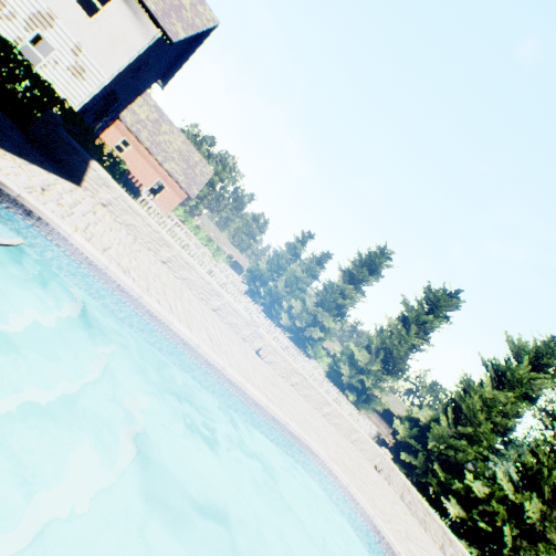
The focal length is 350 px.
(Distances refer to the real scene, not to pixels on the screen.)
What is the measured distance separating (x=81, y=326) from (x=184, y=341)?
202 cm

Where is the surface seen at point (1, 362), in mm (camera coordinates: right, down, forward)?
(-4188, 1280, 5227)

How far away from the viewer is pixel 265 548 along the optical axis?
28.7 ft

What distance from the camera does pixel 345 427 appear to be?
55.0 feet

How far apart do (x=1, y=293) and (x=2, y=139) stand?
4.09 metres

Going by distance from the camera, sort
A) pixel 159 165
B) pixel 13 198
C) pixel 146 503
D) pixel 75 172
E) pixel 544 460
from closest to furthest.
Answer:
pixel 13 198 → pixel 146 503 → pixel 75 172 → pixel 544 460 → pixel 159 165

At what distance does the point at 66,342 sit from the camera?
6.81 m

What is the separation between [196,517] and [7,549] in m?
4.35

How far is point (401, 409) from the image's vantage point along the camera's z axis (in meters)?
50.5

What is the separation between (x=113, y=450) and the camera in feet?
21.5

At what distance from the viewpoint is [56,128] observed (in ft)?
32.4

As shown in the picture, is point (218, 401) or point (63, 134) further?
point (63, 134)

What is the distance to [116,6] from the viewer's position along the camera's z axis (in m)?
16.4

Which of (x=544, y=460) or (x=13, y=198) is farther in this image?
(x=544, y=460)

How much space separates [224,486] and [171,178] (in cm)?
3390

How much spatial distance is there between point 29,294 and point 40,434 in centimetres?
248

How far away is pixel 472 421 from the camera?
18.9m

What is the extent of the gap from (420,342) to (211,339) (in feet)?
64.4

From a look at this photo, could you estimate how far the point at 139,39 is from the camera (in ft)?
55.9

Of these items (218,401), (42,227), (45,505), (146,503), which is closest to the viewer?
(45,505)

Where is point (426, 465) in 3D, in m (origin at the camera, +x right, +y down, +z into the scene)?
(8.31, 10.61, 19.80)

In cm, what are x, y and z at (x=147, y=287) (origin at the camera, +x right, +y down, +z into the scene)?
(-296, 24, 793)

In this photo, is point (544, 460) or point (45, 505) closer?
point (45, 505)
